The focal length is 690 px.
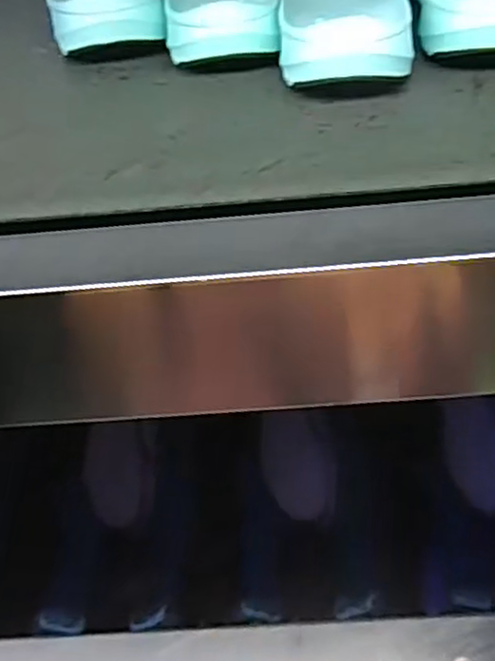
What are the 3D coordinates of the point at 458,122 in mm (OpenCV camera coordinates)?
(112, -110, 360)

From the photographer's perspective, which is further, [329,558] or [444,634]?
[329,558]

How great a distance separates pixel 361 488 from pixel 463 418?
0.125m

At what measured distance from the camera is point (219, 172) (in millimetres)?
353

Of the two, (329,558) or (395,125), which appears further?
(329,558)

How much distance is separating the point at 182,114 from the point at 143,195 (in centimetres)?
8.0

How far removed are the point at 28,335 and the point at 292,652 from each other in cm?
37.5

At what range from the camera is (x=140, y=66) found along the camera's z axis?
1.471 ft

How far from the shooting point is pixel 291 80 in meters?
0.391

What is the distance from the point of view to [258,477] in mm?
744

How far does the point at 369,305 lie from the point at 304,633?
0.926ft

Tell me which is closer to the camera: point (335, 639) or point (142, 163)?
point (142, 163)

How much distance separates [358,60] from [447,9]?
5.9cm

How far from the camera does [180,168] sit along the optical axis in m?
0.358

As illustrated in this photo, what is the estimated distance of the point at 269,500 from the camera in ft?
2.419

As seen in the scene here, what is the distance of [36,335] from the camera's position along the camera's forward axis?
0.693 m

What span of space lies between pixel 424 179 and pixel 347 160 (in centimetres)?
4.1

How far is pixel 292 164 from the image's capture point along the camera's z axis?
1.147 ft

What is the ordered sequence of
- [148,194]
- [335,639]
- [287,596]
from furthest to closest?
[287,596] → [335,639] → [148,194]

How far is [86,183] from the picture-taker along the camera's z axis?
0.353m

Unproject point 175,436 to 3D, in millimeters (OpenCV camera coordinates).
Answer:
(-78, 113, 762)

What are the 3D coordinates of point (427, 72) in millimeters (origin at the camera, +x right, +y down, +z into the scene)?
(107, -154, 403)

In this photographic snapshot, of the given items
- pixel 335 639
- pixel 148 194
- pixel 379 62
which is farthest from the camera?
pixel 335 639
